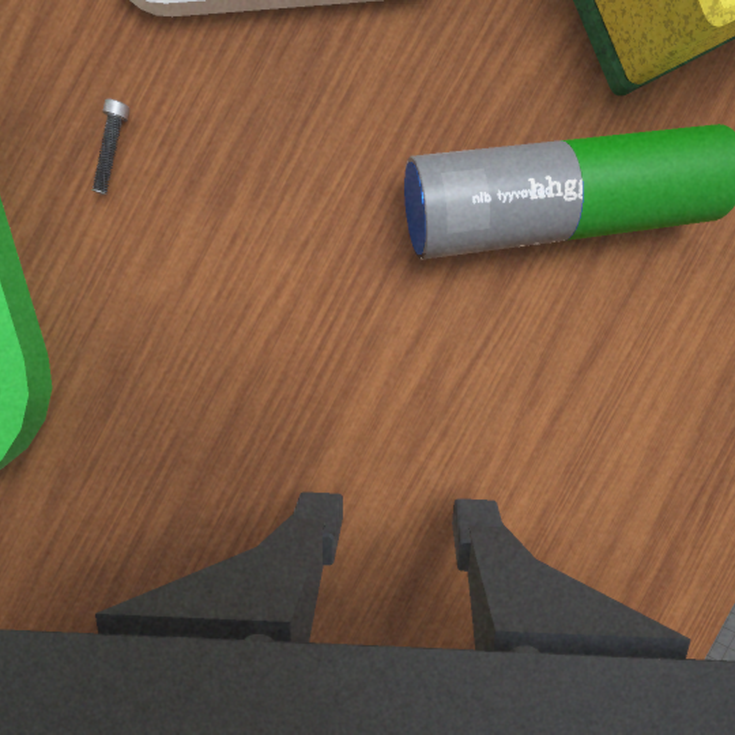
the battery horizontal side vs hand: Right.
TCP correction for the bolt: 5.9 cm to the left; 7.5 cm up.
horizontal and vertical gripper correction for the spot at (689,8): 5.3 cm to the right; 9.7 cm up.
